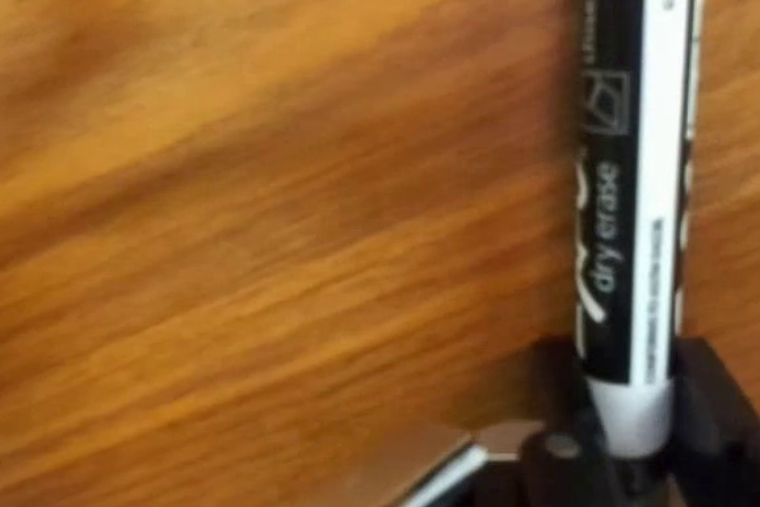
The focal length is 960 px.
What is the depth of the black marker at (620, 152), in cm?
13.6
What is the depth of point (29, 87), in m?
0.154
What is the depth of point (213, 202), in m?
0.161
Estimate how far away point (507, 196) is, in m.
0.162
